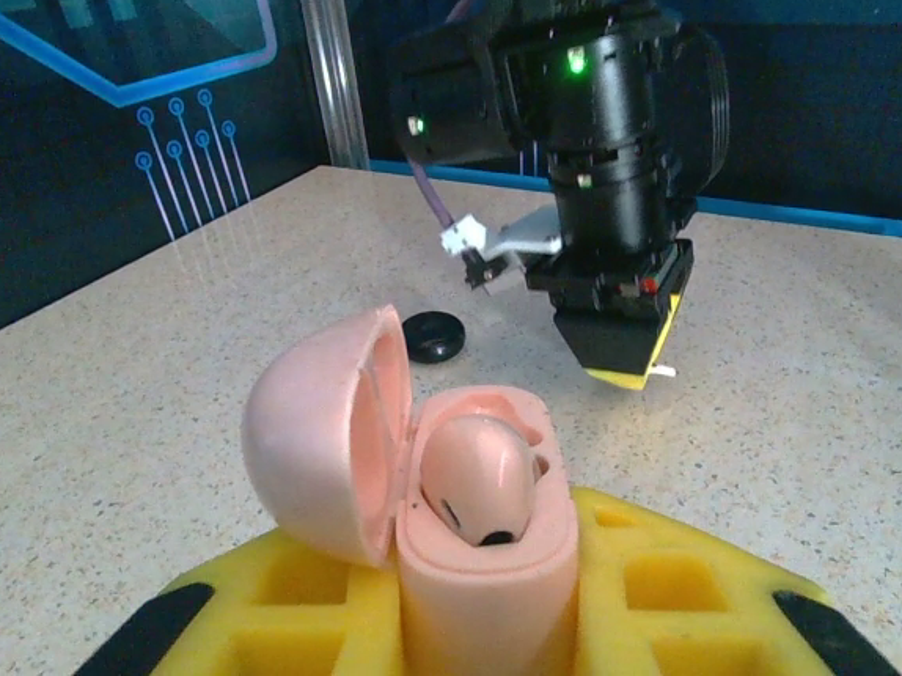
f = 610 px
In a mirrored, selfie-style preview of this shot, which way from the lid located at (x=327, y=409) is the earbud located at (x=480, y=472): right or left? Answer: Left
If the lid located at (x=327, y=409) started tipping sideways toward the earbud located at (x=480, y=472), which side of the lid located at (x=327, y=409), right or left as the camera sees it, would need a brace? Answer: Right
